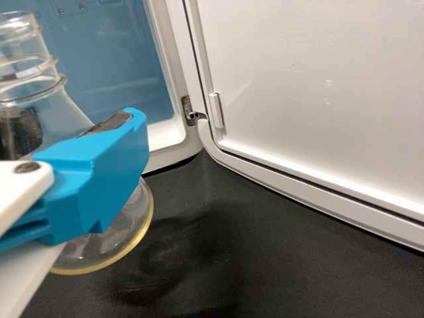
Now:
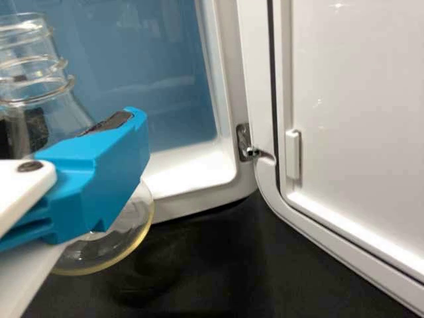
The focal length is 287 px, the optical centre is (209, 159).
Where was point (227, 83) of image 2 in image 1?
[170, 65]
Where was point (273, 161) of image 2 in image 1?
[207, 119]
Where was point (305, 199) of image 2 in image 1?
[229, 142]
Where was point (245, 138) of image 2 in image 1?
[188, 106]
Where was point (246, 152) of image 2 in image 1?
[189, 115]
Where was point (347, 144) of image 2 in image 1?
[241, 95]
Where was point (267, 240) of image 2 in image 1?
[208, 177]
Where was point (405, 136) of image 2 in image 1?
[264, 82]
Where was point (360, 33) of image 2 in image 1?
[233, 22]
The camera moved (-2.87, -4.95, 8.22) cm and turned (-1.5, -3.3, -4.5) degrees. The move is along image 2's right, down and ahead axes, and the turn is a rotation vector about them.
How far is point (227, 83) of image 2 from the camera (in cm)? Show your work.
Match in image 1: (170, 65)
Lens distortion: small
Without the rotation = (170, 65) rotated by (1.5, 3.3, 4.5) degrees = (194, 55)
Shift in x = 194 - 227 = -33 px
Pixels from centre = 194 - 209 = -15 px
Depth = (focal length · move right - pixels from centre · move ahead) / shift = (287 · (-2.87) - (-15) · 8.22) / (-33) = (-823.69 - (-123.3)) / (-33) = -700.39 / (-33) = 21.2 cm
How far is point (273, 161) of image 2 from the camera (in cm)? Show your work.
Match in image 1: (207, 119)
Lens distortion: small
Without the rotation = (207, 119) rotated by (1.5, 3.3, 4.5) degrees = (227, 112)
Shift in y = 112 - 161 = -49 px
Pixels from centre = 112 - 159 = -47 px
Depth = (focal length · move down - pixels from centre · move ahead) / shift = (287 · (-4.95) - (-47) · 8.22) / (-49) = (-1420.65 - (-386.34)) / (-49) = -1034.31 / (-49) = 21.1 cm
